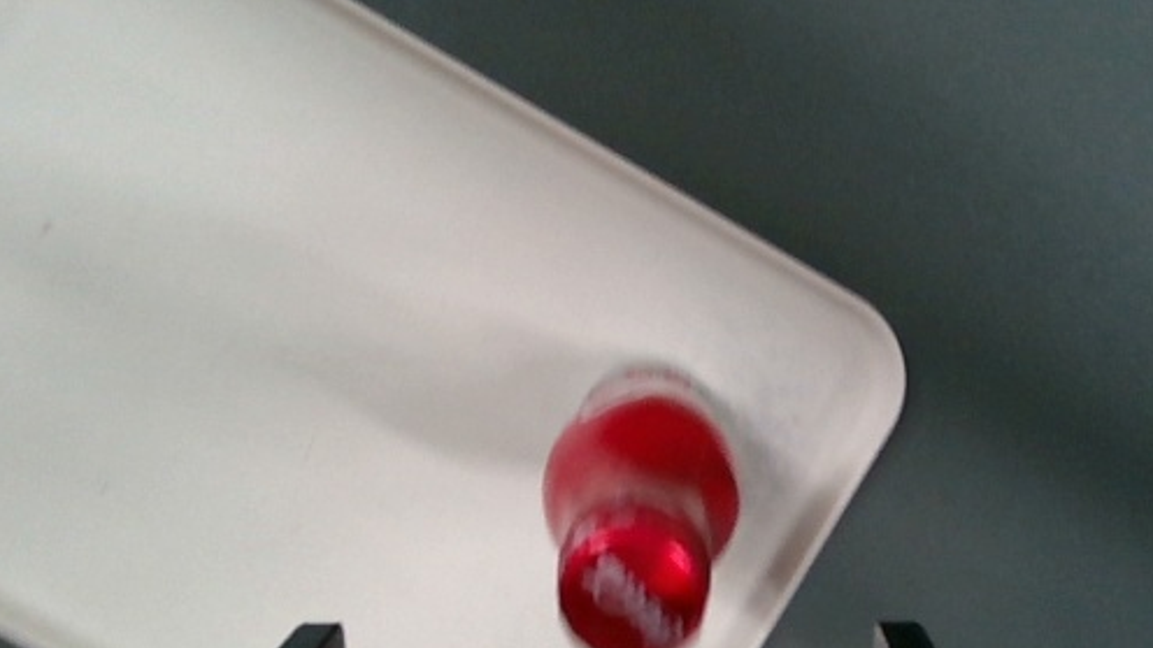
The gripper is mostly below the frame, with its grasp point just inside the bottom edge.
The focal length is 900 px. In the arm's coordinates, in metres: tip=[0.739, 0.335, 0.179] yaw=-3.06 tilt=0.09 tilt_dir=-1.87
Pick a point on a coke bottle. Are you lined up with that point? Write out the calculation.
Coke bottle: at (640, 512)
Where the gripper would land: (603, 614)
Offset right in the image: about 0.006 m
Offset up in the image: about 0.018 m
Image right, in the arm's axes = (cos(yaw), sin(yaw)) = (cos(-3.06), sin(-3.06)) = (-0.997, -0.082)
Image up, in the arm's axes = (-sin(yaw), cos(yaw)) = (0.082, -0.997)
Move = offset right * image right + offset up * image up = 0.006 * (-0.997, -0.082) + 0.018 * (0.082, -0.997) = (-0.005, -0.018) m
Goal = tip + move = (0.739, 0.335) + (-0.005, -0.018) = (0.734, 0.317) m
Distance to move = sqrt((-0.005)^2 + (-0.018)^2) = 0.019 m
Lined up (within 0.02 m)? 0.019 < 0.02, so yes
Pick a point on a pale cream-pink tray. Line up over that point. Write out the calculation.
Pale cream-pink tray: at (249, 284)
Where the gripper would land: (603, 614)
Offset right in the image: about -0.137 m
Offset up in the image: about 0.066 m
Image right, in the arm's axes = (cos(yaw), sin(yaw)) = (cos(-3.06), sin(-3.06)) = (-0.997, -0.082)
Image up, in the arm's axes = (-sin(yaw), cos(yaw)) = (0.082, -0.997)
Move = offset right * image right + offset up * image up = -0.137 * (-0.997, -0.082) + 0.066 * (0.082, -0.997) = (0.142, -0.055) m
Goal = tip + move = (0.739, 0.335) + (0.142, -0.055) = (0.881, 0.280) m
Distance to move = sqrt(0.142^2 + (-0.055)^2) = 0.152 m
Lined up before moving (within 0.02 m)? 0.152 >= 0.02, so no
